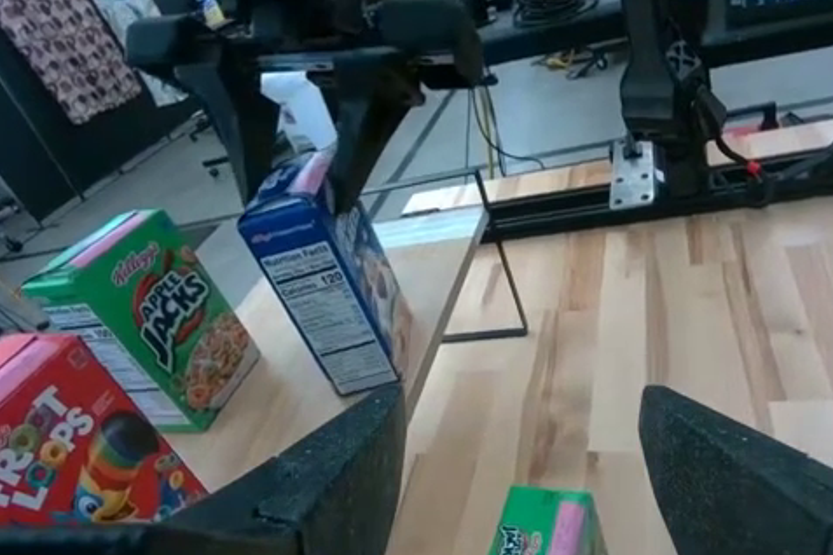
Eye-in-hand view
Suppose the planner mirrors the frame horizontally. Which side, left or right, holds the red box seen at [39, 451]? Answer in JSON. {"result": "right"}
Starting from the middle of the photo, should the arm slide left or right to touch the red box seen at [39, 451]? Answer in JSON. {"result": "left"}
